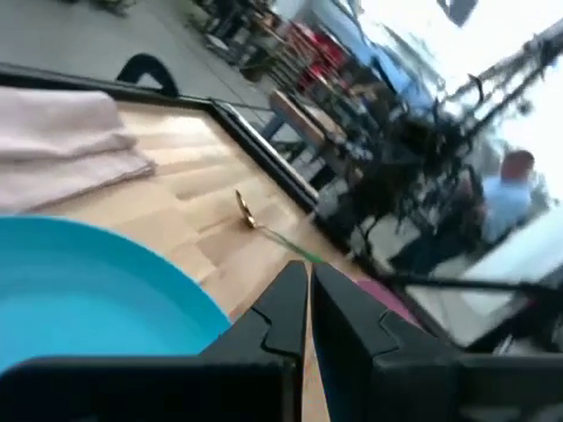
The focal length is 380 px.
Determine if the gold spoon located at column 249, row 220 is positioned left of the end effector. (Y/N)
Y
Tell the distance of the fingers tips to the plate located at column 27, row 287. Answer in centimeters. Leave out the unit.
22.7
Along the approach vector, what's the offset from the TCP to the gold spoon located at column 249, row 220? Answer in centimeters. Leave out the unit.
41.7
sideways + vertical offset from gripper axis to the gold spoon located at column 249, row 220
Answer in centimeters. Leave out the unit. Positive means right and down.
(-5.6, 14.1)
